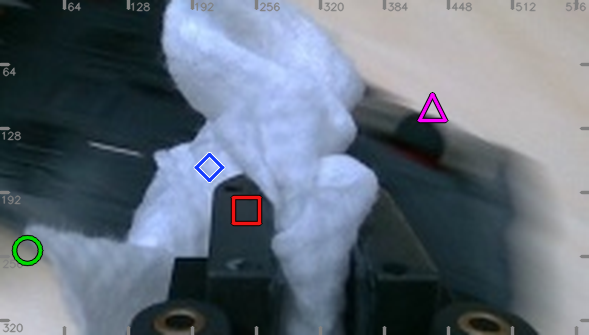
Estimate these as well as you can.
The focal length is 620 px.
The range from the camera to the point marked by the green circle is 15.1 centimetres.
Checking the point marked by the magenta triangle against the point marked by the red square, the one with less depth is the point marked by the red square.
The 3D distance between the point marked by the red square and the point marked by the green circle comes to 9.1 centimetres.
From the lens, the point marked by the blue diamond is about 9.5 centimetres away.
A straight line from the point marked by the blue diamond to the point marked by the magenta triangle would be 9.7 centimetres long.
